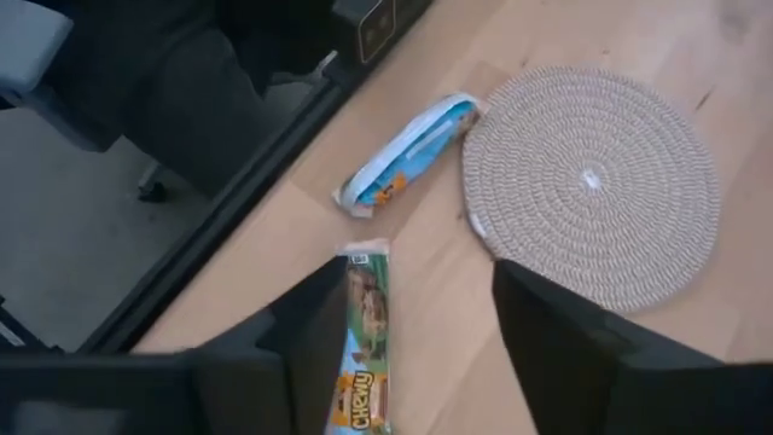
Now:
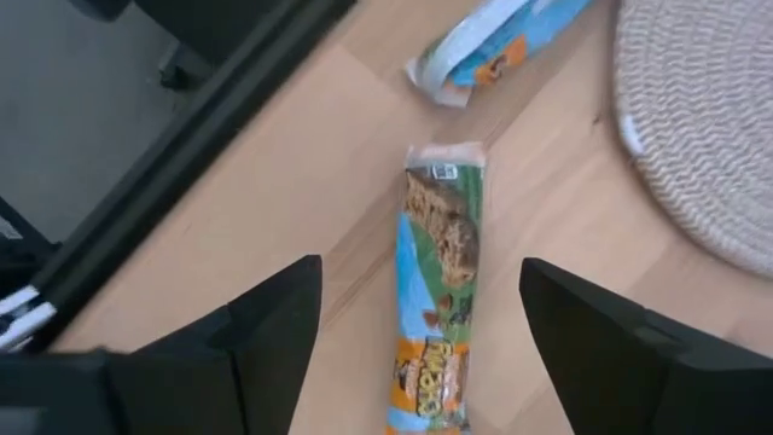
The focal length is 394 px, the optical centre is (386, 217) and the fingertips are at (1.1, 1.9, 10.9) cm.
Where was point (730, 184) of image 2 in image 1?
[543, 251]
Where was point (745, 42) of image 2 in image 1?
[537, 166]
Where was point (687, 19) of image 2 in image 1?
[502, 155]
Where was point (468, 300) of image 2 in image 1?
[382, 343]
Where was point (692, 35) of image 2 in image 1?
[506, 164]
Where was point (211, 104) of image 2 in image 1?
[206, 225]
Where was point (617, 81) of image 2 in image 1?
[465, 193]
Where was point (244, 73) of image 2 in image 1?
[227, 203]
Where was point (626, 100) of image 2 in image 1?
[471, 205]
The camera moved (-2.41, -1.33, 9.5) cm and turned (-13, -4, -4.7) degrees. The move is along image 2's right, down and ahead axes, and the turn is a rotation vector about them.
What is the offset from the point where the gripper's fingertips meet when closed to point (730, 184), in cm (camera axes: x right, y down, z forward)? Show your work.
Same point in image 1: (543, 251)
Lens distortion: small
Without the rotation = (543, 251) rotated by (13, 4, 4.7) degrees = (577, 175)
Disparity in x = 577 - 730 = -153 px
Pixels from centre = 577 - 386 = 191 px
Depth = (focal length * move right - pixels from centre * move ahead) / disparity = (394 * (-2.41) - 191 * 9.5) / (-153) = (-949.54 - 1814.5) / (-153) = -2764.04 / (-153) = 18.1 cm
Right of the camera ≈ 16.0 cm
Down from the camera ≈ -1.5 cm
From the fingertips = (right, down, depth) - fingertips = (16.0, -1.5, 18.1) - (1.1, 1.9, 10.9) = (14.9, -3.4, 7.2) cm
Between the fingers? no
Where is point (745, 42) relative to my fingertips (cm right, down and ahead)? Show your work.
Same point in image 1: (537, 166)
Lens distortion: small
Without the rotation = (537, 166) rotated by (13, 4, 4.7) degrees = (587, 83)
Disparity in x = 587 - 745 = -158 px
Pixels from centre = 587 - 386 = 201 px
Depth = (focal length * move right - pixels from centre * move ahead) / disparity = (394 * (-2.41) - 201 * 9.5) / (-158) = (-949.54 - 1909.5) / (-158) = -2859.04 / (-158) = 18.1 cm
Right of the camera ≈ 16.7 cm
Down from the camera ≈ -8.1 cm
From the fingertips = (right, down, depth) - fingertips = (16.7, -8.1, 18.1) - (1.1, 1.9, 10.9) = (15.6, -10.0, 7.2) cm
Between the fingers? no
